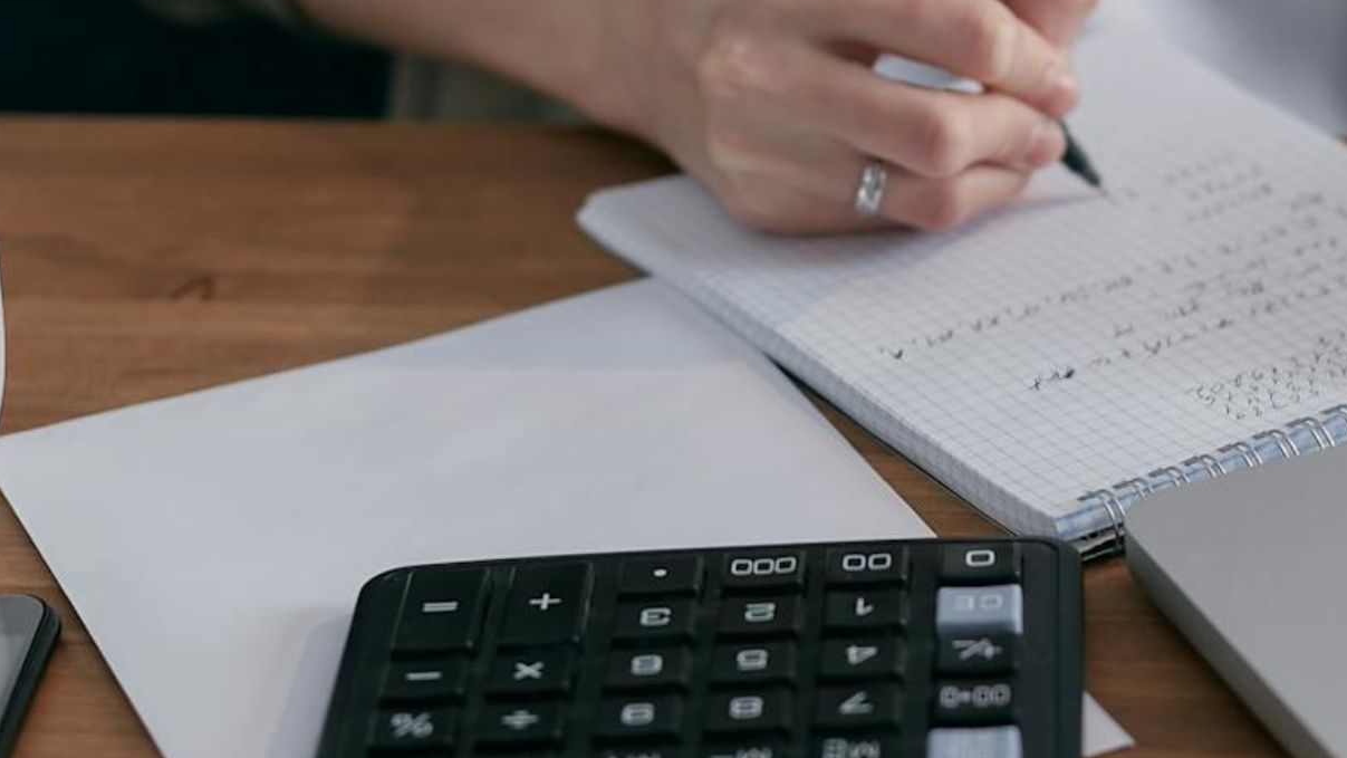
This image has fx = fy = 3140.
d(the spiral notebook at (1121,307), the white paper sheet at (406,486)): 7.1 inches.
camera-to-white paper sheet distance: 27.3 inches.
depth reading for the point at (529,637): 23.6 inches.
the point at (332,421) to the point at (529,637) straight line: 5.8 inches.
